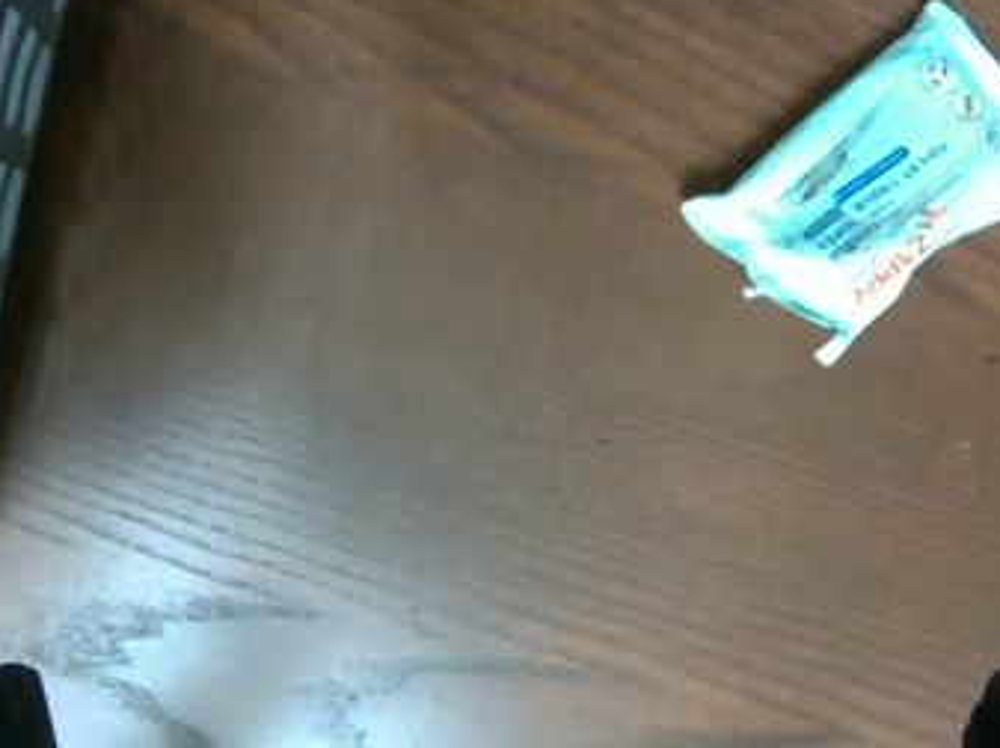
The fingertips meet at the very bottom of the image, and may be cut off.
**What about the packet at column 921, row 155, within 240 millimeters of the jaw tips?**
Nope

